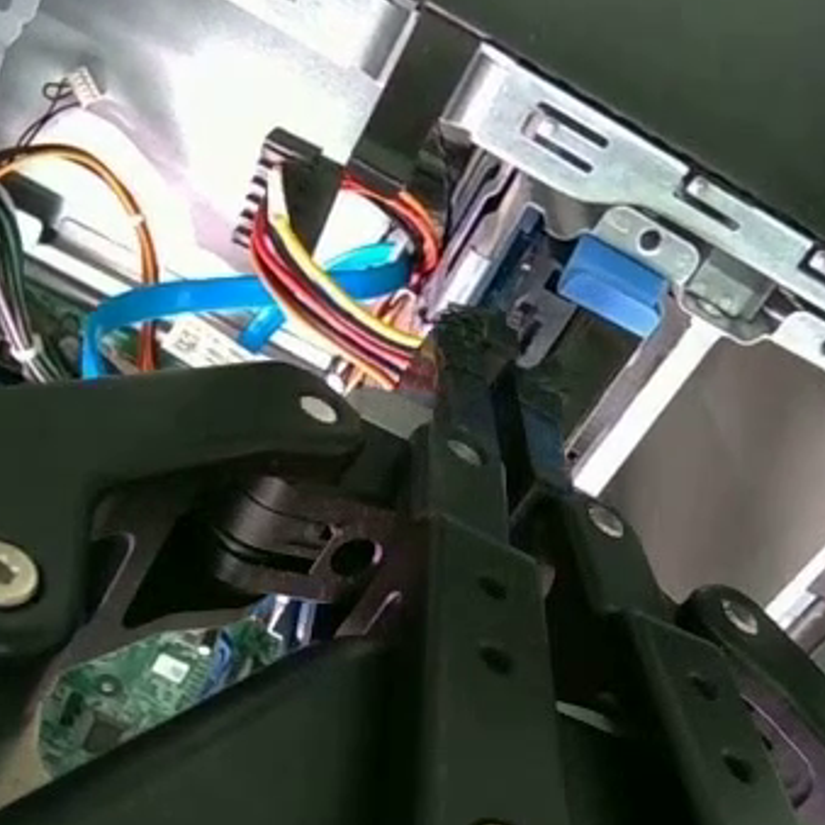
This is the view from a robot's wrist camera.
Question: Hey, how wide's the blue carrier at (x=604, y=285)? (in m)
Answer: ~0.010 m

Question: What does the blue carrier at (x=604, y=285) measure lengthwise? (in m)
Answer: ~0.018 m

